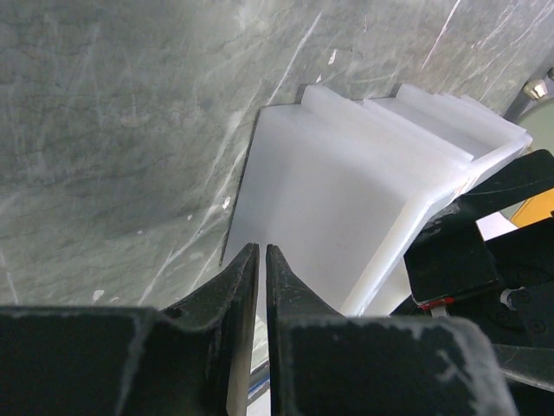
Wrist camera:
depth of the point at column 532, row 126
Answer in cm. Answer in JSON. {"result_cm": 47.2}
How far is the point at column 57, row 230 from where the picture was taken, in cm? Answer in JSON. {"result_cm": 11.0}
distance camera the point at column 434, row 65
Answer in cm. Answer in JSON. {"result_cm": 23.0}
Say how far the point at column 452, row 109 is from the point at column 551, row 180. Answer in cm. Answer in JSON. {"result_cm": 6.4}
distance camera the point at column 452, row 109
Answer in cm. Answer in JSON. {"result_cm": 18.1}
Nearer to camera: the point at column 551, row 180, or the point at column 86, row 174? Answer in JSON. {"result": "point at column 86, row 174"}
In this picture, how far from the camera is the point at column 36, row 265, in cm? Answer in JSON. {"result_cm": 11.2}
